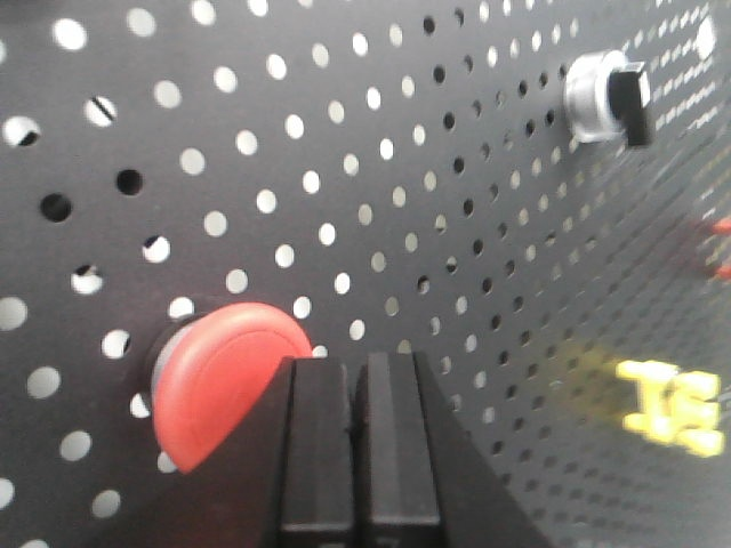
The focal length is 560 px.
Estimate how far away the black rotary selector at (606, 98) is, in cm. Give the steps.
Physical size ≈ 3.8 cm
Edge pixels: (606, 50), (606, 140)
Size in pixels = 140 − 50 = 90 px
Distance = focal length × physical size / size in pixels = 560 × 3.8 / 90 = 23.6 cm
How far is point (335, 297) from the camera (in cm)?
16.8
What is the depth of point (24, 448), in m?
0.120
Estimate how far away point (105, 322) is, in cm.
12.8
